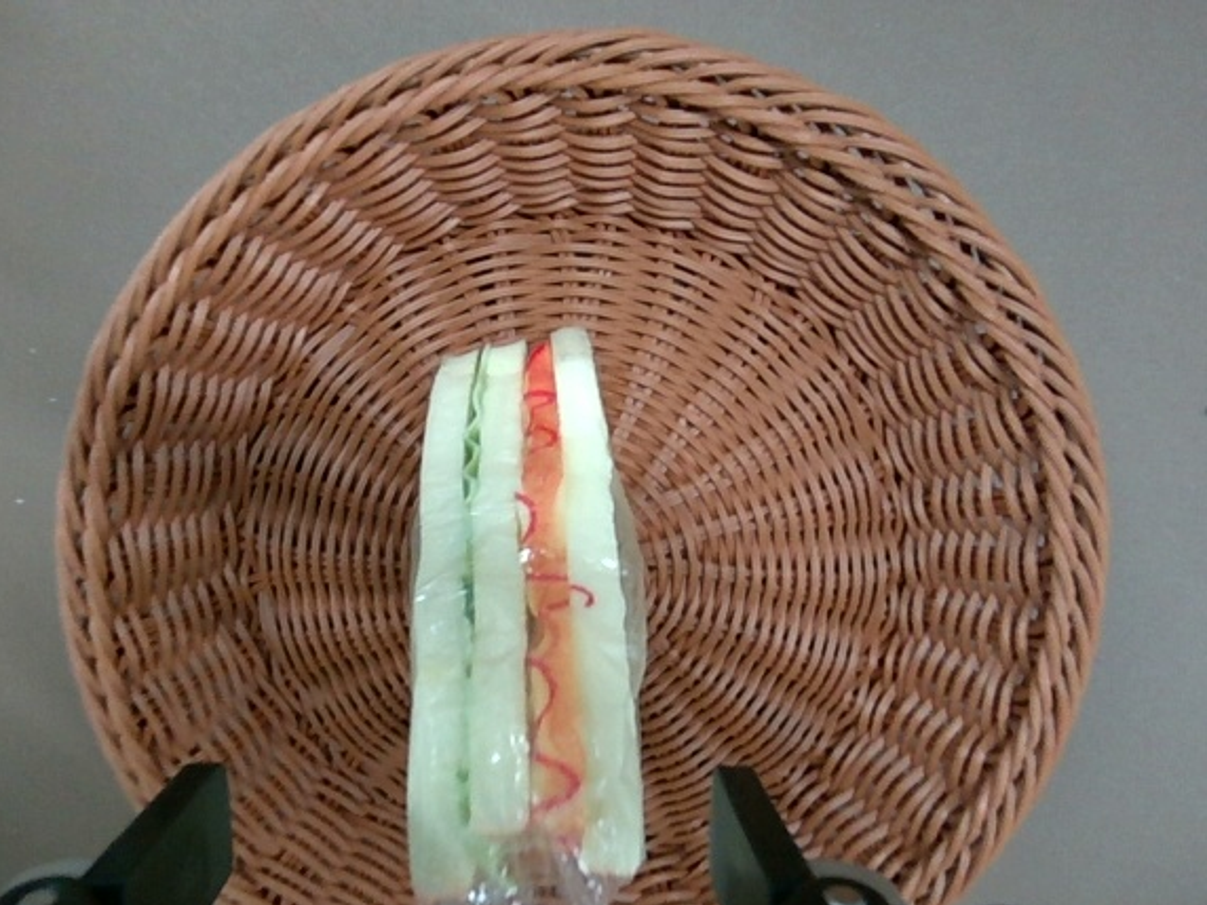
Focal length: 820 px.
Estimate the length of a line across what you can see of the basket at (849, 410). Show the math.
Actual span ~ 29.1 cm
Edge pixels: (80, 688), (1068, 351)
Span in the image = sqrt((1068 - 80)**2 + (688 - 351)**2) = 1044 px
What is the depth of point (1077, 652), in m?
0.224
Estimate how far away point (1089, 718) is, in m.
0.288
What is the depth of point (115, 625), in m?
0.242
